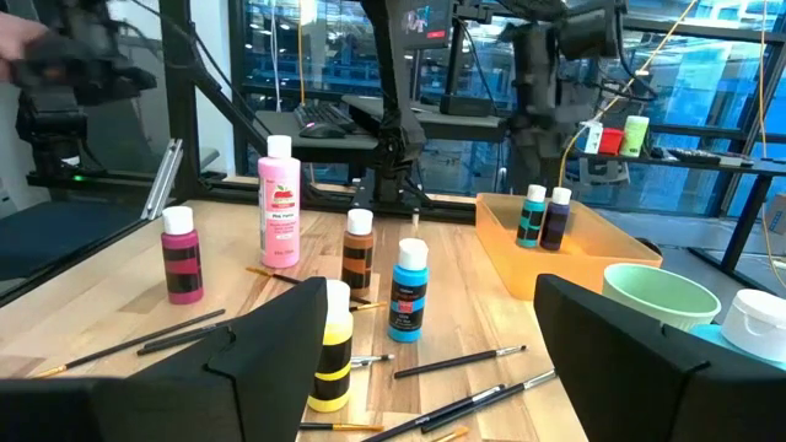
Query: Taking the green cup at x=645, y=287 as reference, does the tall pink bottle at x=279, y=166 lie to the right or left of it in the picture?
Result: Left
Query: Which horizontal direction does the yellow bottle at x=328, y=397 take toward the green cup in this image, right or left?
Result: Right
Query: Is the tall pink bottle at x=279, y=166 less than 0.084 m wide? (yes/no)
Result: Yes
